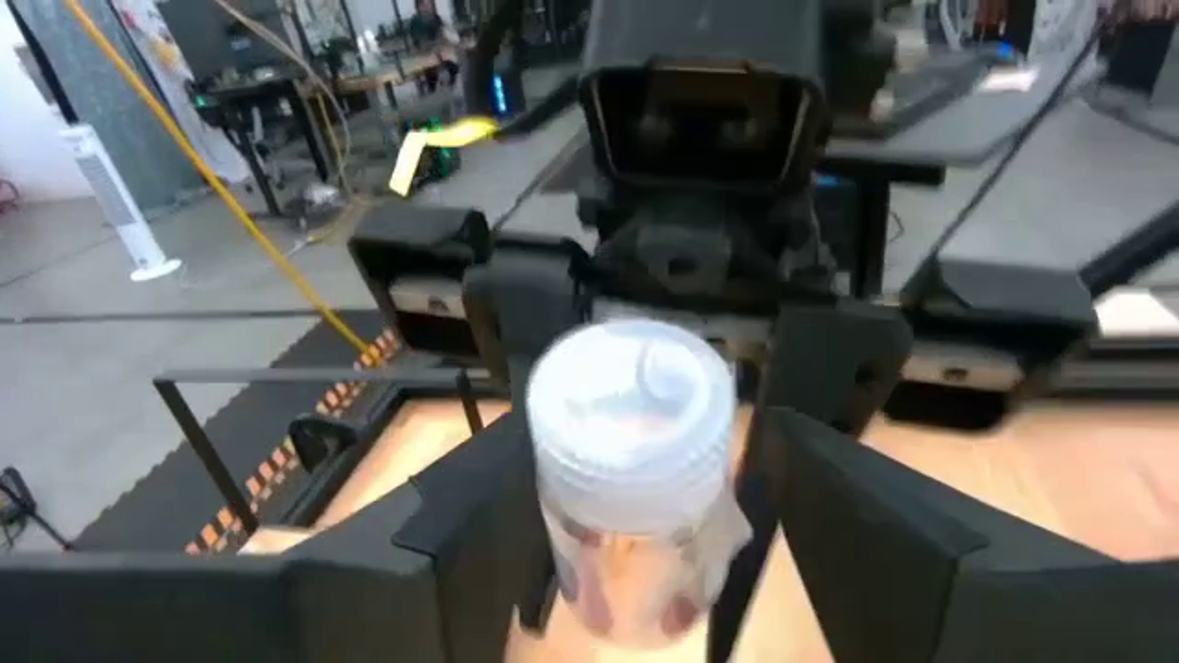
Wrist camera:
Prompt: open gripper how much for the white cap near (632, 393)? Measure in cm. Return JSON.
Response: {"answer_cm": 2.9}

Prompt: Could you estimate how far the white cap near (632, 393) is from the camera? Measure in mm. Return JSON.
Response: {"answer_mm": 89}

